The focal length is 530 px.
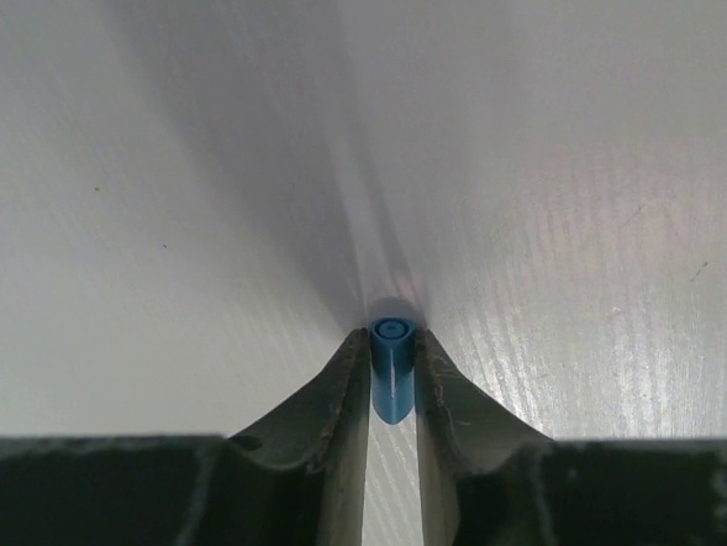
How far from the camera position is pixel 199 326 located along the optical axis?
15.3 centimetres

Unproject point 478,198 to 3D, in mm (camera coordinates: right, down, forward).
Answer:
(27, -17, 122)

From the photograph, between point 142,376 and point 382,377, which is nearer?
point 382,377

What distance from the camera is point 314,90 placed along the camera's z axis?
0.112 meters

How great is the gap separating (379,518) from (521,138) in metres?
0.152

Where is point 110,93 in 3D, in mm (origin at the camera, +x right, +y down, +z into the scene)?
(-54, -39, 118)

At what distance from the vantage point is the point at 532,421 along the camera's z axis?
0.162 m

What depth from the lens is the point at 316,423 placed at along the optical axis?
83 mm

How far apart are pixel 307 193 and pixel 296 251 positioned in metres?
0.017

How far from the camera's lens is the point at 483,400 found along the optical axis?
0.302 feet

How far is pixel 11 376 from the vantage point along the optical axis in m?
0.173

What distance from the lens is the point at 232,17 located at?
0.348ft

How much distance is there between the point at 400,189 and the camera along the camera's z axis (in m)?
0.123

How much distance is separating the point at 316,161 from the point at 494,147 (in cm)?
4.0

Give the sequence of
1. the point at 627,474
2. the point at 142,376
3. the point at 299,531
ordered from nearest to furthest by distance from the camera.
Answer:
the point at 627,474
the point at 299,531
the point at 142,376

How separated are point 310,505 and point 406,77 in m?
0.086

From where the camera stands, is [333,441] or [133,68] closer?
[333,441]

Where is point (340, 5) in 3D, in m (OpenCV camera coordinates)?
(-0.004, -0.052, 0.103)

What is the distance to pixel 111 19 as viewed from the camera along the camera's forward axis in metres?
0.109

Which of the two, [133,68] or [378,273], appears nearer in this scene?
[133,68]

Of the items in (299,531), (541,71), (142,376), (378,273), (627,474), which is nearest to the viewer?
(627,474)

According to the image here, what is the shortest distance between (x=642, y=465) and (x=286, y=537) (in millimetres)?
37

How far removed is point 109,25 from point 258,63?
3.0 cm
